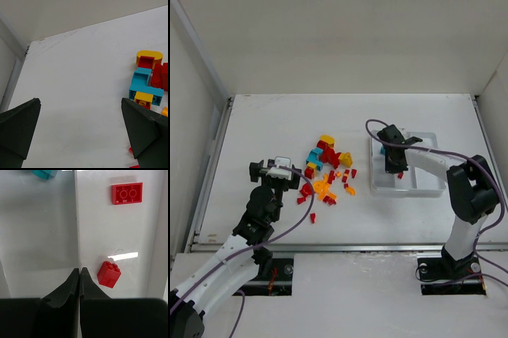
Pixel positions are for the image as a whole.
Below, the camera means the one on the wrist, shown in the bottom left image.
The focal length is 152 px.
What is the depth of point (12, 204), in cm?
12.4
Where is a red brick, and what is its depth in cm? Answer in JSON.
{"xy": [108, 274], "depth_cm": 15.0}
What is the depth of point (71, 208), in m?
0.126
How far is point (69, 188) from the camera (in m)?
0.119
